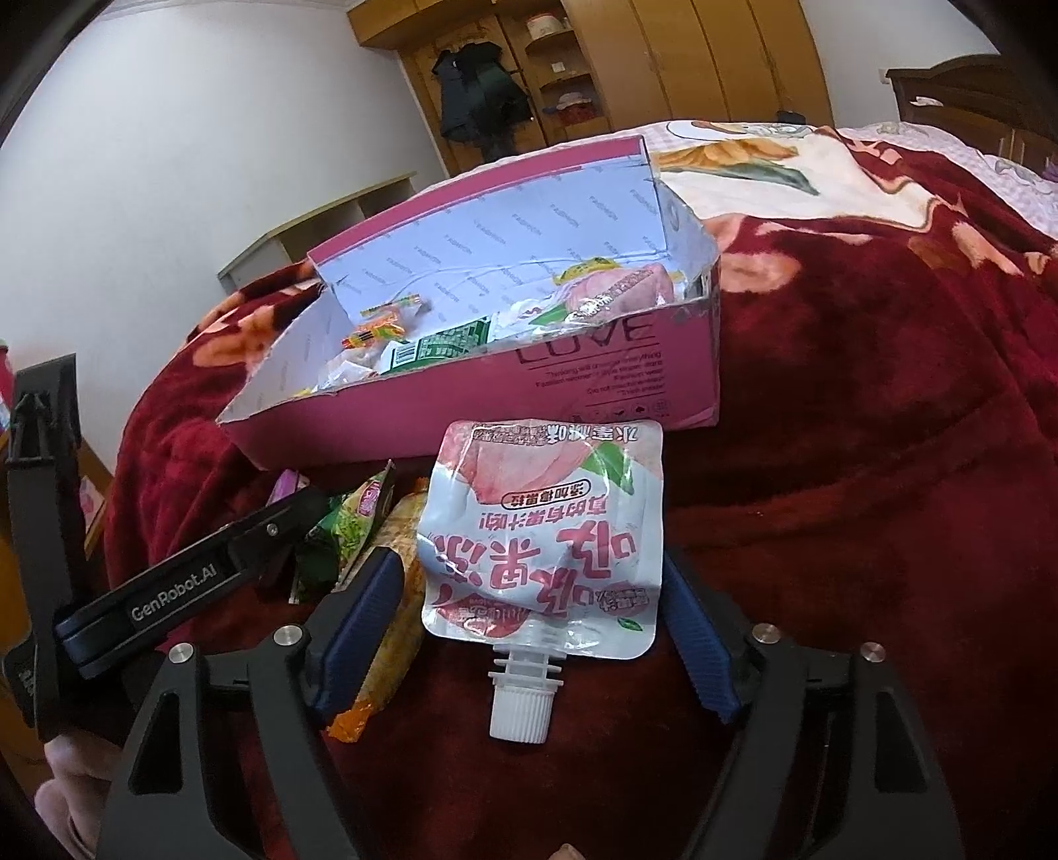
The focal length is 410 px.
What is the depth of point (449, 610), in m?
0.10
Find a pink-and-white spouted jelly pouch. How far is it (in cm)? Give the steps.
Position in the image: (541, 536)
Endpoints: (416, 537), (662, 540)
Span in the image = sqrt((662 - 416)**2 + (540 - 537)**2) = 246 px
Actual span ~ 6.6 cm
Depth = focal length * actual span / span in the image = 410 * 6.6 / 246 = 11.0 cm
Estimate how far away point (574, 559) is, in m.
0.10
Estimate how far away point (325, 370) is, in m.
0.30
